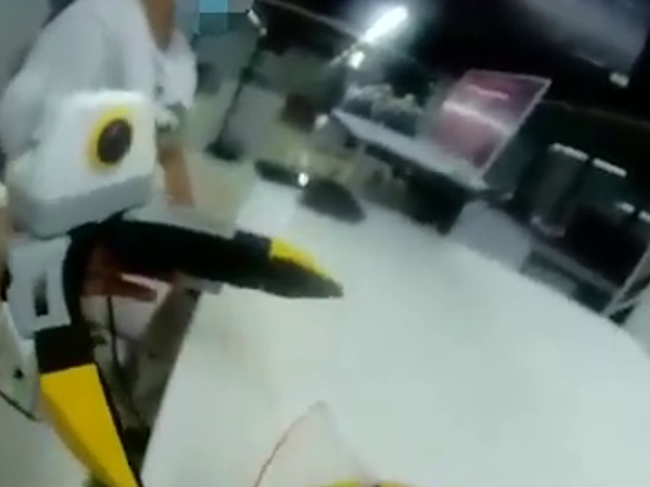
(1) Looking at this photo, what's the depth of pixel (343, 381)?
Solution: 0.242 metres
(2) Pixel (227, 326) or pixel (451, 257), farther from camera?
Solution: Pixel (451, 257)
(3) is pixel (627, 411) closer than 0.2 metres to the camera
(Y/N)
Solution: N
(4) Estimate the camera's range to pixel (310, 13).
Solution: 3.420 metres
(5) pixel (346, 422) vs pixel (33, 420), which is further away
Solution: Pixel (33, 420)
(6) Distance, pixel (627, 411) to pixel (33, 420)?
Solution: 0.717 metres
